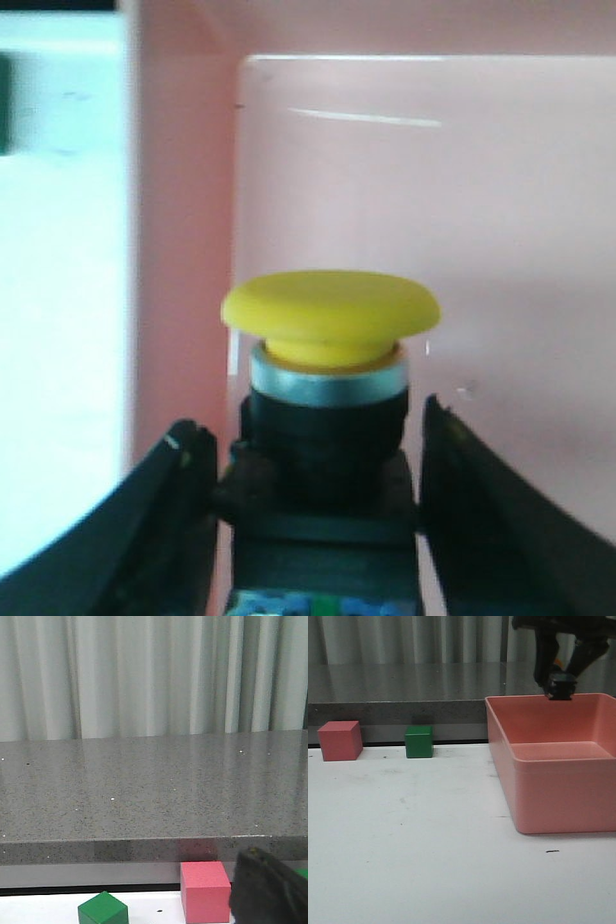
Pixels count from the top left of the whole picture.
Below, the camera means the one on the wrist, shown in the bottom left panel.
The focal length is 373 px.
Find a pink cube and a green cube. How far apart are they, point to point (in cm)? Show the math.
Pink cube: pixel (205, 891), depth ≈ 50.0 cm
Green cube: pixel (103, 923), depth ≈ 46.3 cm
Gap in the image plane ≈ 13.7 cm
Depth gap = 50.0 - 46.3 = 3.7 cm
Straight-line distance = √(gap in the image plane² + depth gap²) = √(13.7² + 3.7²) = 14.2 cm
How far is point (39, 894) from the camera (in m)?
0.604
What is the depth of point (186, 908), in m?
0.512
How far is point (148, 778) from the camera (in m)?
0.802
